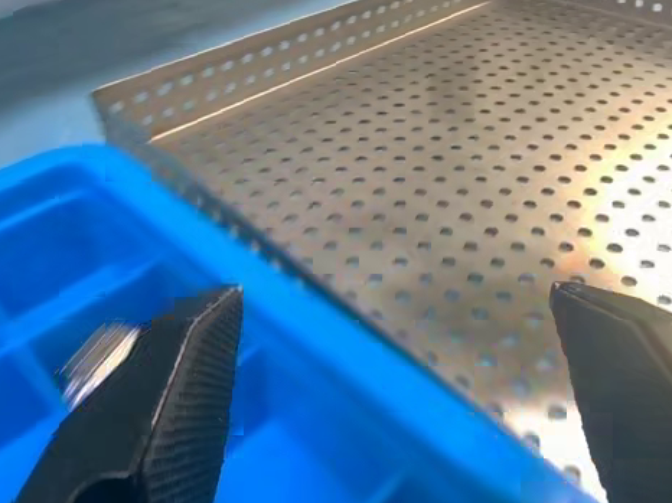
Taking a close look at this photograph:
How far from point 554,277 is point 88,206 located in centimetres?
19.2

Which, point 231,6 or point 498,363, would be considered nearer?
point 498,363

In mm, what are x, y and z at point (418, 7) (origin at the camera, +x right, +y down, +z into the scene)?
(65, -192, 441)

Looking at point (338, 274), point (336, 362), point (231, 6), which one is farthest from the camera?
point (231, 6)

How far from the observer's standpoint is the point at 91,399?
7.1 cm

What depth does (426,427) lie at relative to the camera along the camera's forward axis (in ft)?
0.409

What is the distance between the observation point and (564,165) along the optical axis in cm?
29.8

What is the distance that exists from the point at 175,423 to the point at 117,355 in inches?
4.30

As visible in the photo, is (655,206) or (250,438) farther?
(655,206)

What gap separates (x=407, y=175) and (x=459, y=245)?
6.1 centimetres

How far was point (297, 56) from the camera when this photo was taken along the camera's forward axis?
388mm

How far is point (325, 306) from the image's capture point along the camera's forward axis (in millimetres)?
151

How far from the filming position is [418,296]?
23.2 centimetres

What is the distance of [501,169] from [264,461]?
202 millimetres

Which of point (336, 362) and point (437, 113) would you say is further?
point (437, 113)

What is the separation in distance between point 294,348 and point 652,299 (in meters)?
0.157

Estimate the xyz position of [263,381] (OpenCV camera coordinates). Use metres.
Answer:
(-0.022, 0.039, 0.170)

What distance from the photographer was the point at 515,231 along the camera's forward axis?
0.853 feet

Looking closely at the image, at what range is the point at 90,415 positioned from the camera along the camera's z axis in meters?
0.068

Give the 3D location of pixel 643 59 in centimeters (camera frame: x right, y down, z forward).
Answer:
(21.7, -13.5, 39.1)

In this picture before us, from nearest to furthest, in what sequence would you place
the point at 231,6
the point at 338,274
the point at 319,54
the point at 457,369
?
the point at 457,369, the point at 338,274, the point at 319,54, the point at 231,6

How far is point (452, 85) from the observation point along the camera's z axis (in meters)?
0.374

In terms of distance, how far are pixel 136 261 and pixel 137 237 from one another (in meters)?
0.013
